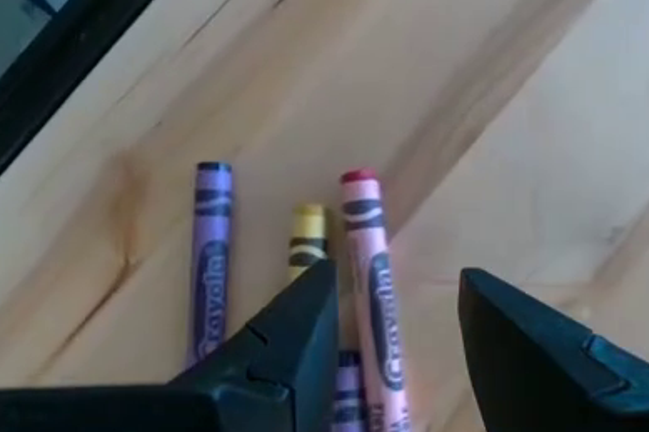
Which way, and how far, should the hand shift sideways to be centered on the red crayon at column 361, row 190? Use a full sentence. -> Taken left-right from the claw, the red crayon at column 361, row 190 is located 0.011 meters left.
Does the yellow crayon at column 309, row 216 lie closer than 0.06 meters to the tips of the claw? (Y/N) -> Y.
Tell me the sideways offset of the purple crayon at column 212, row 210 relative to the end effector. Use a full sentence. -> The horizontal offset in the image from the tool tip to the purple crayon at column 212, row 210 is 0.046 meters left.
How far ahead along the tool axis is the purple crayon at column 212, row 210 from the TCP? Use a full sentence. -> Counting only the direction the gripper points, the purple crayon at column 212, row 210 is ahead of the jaw tips by 0.024 meters.
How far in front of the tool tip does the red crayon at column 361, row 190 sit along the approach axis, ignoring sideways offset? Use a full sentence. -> Counting only the direction the gripper points, the red crayon at column 361, row 190 is ahead of the jaw tips by 0.021 meters.
